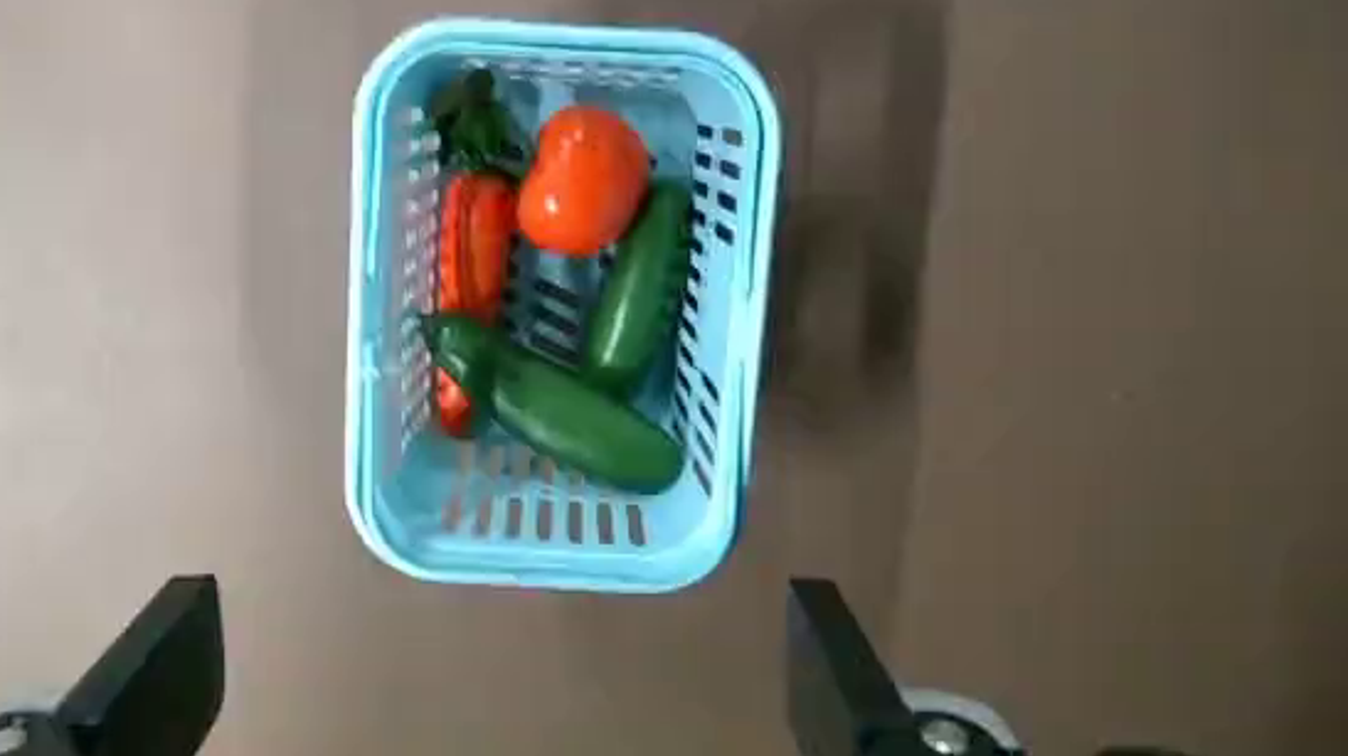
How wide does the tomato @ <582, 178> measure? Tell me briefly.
The width across the tomato @ <582, 178> works out to 0.067 m.

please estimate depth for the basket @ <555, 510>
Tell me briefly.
Seen from the camera, the basket @ <555, 510> lies at a depth of 0.532 m.

